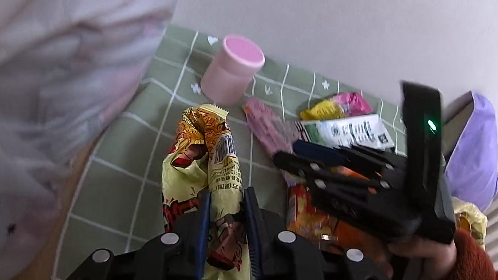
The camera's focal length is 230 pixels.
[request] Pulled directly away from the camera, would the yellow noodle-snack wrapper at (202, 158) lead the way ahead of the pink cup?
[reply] No
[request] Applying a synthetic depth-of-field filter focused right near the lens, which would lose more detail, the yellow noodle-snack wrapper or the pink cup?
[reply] The pink cup
